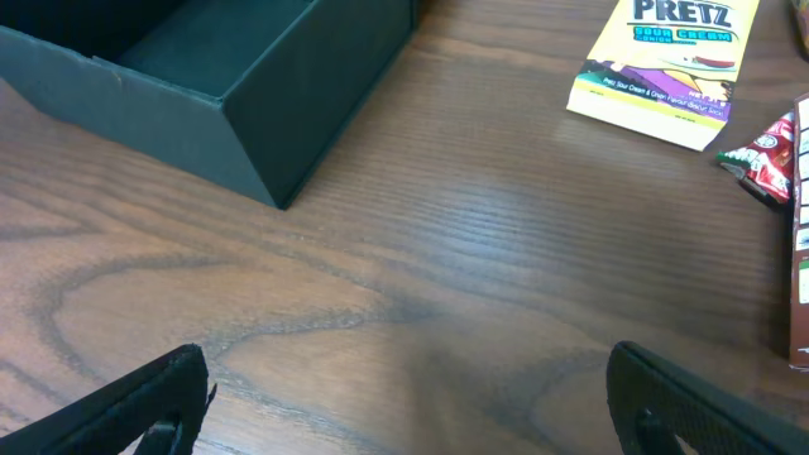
1. Suppose you drive the end effector forward by 7 cm. Would you still come up short of the small red packet at column 771, row 159? True or false?
True
2. Q: how far are the fingertips from the container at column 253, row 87?
13.6 cm
3. In gripper coordinates, how is the Pretz packet at column 669, row 57 offset from the fingertips?
Right by 15.3 cm, up by 6.2 cm and forward by 18.1 cm
